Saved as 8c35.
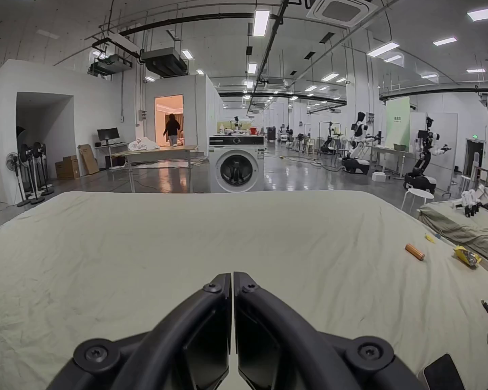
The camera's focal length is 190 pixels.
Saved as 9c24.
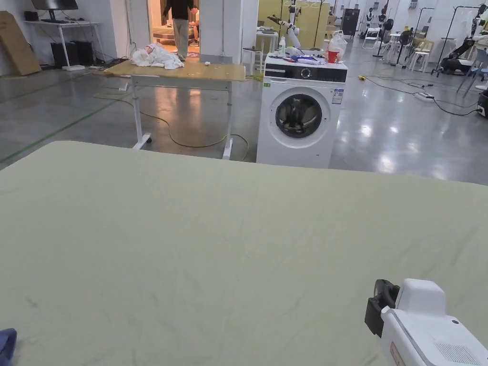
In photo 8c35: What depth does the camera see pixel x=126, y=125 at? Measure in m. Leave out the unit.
5.62
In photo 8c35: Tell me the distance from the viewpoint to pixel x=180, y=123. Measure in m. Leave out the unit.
6.69
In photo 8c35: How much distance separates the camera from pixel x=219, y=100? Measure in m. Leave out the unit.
7.40
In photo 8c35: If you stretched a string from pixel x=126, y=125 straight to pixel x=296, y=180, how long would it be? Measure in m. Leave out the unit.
5.87
